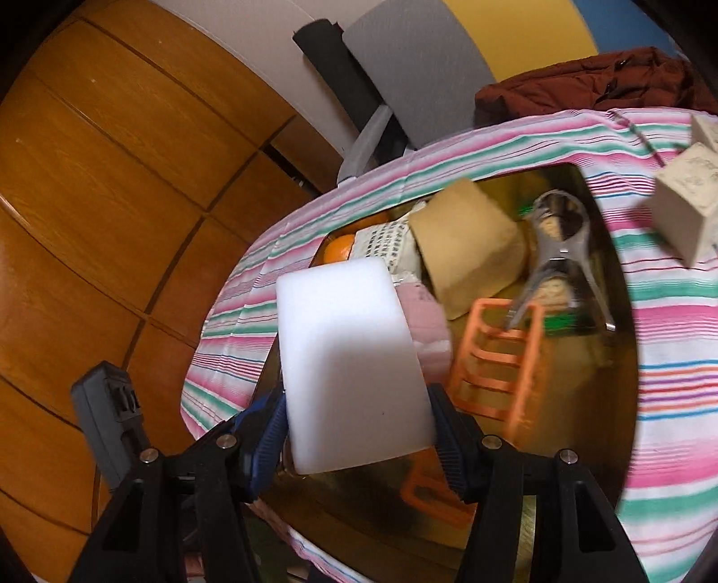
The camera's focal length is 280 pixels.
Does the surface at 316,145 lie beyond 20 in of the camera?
yes
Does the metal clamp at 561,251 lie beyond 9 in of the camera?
no
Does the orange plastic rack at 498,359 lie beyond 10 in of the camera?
no
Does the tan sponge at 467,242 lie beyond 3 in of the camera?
yes
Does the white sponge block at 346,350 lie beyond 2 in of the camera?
yes
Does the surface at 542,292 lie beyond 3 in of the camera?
yes
